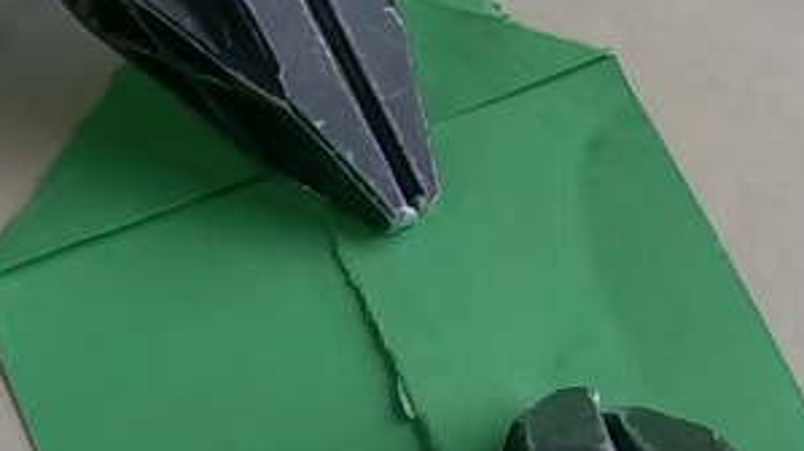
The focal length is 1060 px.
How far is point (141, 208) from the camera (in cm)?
12.0
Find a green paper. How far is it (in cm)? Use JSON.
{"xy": [270, 393], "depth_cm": 10.9}
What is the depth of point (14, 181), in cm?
12.2
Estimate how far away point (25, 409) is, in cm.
10.8
